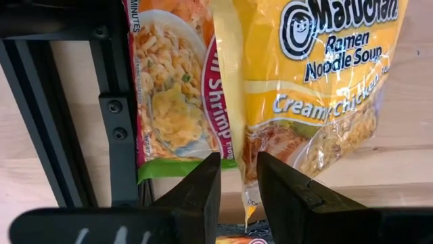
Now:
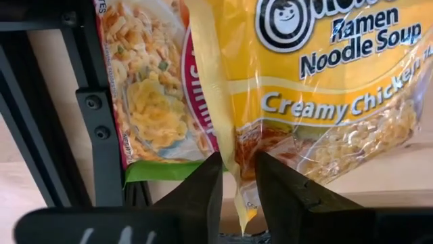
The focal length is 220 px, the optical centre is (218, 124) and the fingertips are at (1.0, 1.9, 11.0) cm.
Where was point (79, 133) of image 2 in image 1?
[91, 132]
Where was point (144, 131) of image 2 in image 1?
[164, 133]
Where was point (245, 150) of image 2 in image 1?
[254, 148]
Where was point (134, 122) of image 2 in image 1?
[156, 125]
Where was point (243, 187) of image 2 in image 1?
[246, 185]
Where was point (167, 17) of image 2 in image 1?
[192, 38]
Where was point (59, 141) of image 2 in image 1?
[72, 140]
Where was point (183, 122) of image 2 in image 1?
[199, 126]
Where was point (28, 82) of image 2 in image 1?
[48, 84]
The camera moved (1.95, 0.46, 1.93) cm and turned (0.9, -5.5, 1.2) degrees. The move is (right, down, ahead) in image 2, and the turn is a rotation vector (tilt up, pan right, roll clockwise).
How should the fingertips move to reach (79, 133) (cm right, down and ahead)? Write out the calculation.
Match in image 1: (91, 132)
Lens distortion: small
Corrected for the turn = (91, 132) rotated by (-0.9, 5.5, -1.2) degrees = (118, 137)
Shift in x = 118 - 79 = 39 px
Pixels from centre = 118 - 218 = -100 px
Depth = (focal length * move right - pixels from centre * move ahead) / shift = (220 * 1.95 - (-100) * 1.93) / 39 = (429 - (-193)) / 39 = 622 / 39 = 15.9 cm
Right of the camera = (x - centre x) * depth / focal length = (79 - 218) * 15.9 / 220 = -10.0 cm
Down from the camera = (y - centre y) * depth / focal length = (133 - 124) * 15.9 / 220 = 0.7 cm
Offset = (right, down, depth) - fingertips = (-10.0, 0.7, 15.9) - (1.0, 1.9, 11.0) = (-11.0, -1.2, 4.9) cm
Between the fingers? no
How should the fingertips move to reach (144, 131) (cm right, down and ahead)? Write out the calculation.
Match in image 1: (164, 133)
Lens distortion: small
Corrected for the turn = (164, 133) rotated by (-0.9, 5.5, -1.2) degrees = (186, 137)
Shift in x = 186 - 144 = 42 px
Pixels from centre = 186 - 218 = -32 px
Depth = (focal length * move right - pixels from centre * move ahead) / shift = (220 * 1.95 - (-32) * 1.93) / 42 = (429 - (-61.76)) / 42 = 490.76 / 42 = 11.7 cm
Right of the camera = (x - centre x) * depth / focal length = (144 - 218) * 11.7 / 220 = -3.9 cm
Down from the camera = (y - centre y) * depth / focal length = (131 - 124) * 11.7 / 220 = 0.4 cm
Offset = (right, down, depth) - fingertips = (-3.9, 0.4, 11.7) - (1.0, 1.9, 11.0) = (-4.9, -1.5, 0.7) cm
Between the fingers? maybe
